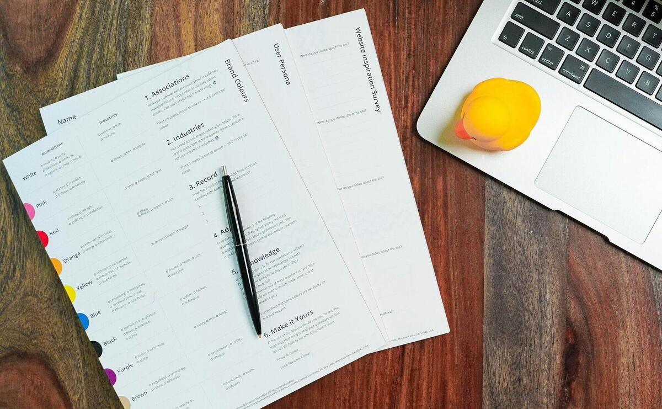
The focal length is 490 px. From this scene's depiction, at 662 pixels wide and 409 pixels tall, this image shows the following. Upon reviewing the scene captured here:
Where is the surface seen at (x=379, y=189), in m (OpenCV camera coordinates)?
(0.05, -0.02, 0.53)

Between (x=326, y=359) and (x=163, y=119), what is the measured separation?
30cm

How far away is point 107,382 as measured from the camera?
52 centimetres

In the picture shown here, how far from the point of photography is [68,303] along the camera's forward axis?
0.52m

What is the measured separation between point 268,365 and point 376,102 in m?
0.30

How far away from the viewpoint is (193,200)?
514mm

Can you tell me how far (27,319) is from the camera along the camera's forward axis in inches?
20.6

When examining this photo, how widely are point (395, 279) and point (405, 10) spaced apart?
0.29 meters

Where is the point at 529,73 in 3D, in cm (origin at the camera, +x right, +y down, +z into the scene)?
(21, -14, 51)

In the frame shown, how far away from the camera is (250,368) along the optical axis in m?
0.52

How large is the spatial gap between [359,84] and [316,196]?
5.1 inches

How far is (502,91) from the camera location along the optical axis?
1.59 ft

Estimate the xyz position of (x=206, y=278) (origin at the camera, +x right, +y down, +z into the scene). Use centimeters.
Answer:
(-13, 8, 52)

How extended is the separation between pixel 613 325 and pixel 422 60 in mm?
359

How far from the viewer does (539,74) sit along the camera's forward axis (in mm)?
511

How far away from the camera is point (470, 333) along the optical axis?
541 millimetres

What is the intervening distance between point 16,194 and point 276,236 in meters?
0.28

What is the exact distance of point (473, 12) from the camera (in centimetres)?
54
